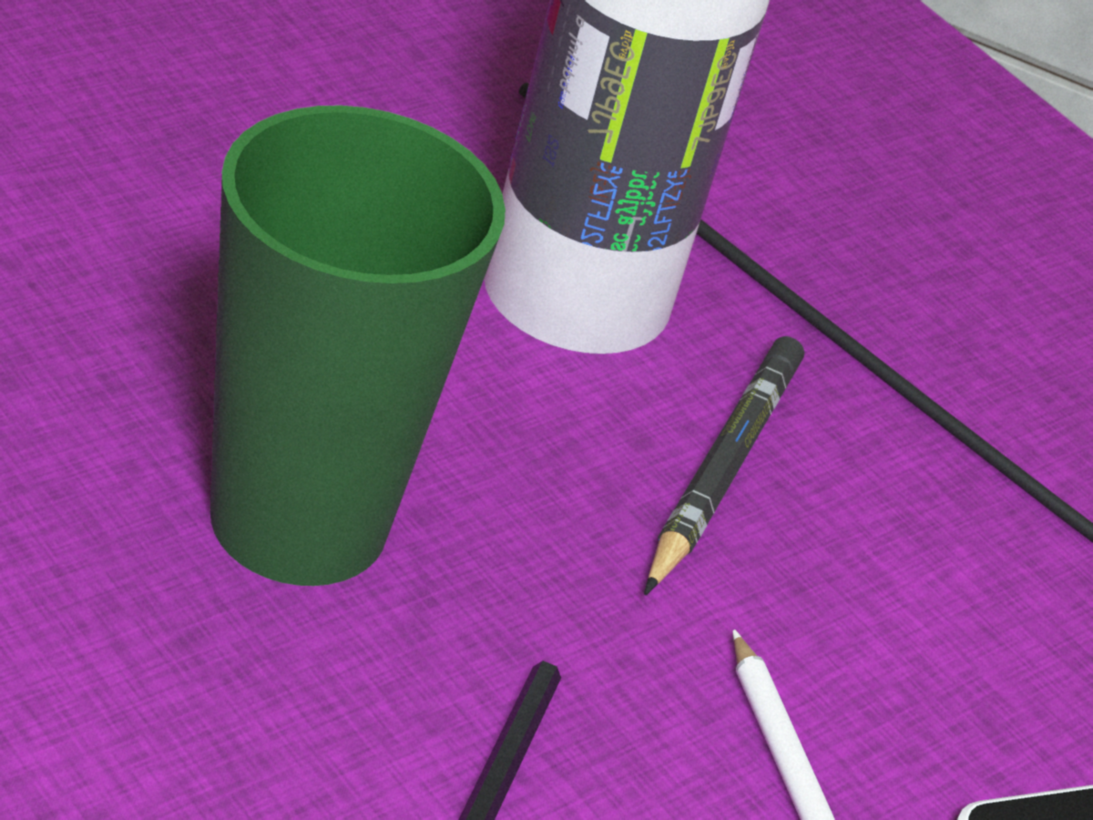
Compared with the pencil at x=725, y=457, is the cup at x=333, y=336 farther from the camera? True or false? False
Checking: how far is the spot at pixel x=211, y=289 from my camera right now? 73.3 centimetres
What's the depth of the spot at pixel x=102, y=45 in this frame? 81.3 centimetres
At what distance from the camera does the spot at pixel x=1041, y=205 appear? 85.9 centimetres
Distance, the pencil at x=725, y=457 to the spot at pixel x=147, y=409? 16.5 centimetres
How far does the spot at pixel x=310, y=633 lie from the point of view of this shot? 63.9 centimetres
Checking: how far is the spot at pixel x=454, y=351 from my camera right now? 61.3 centimetres
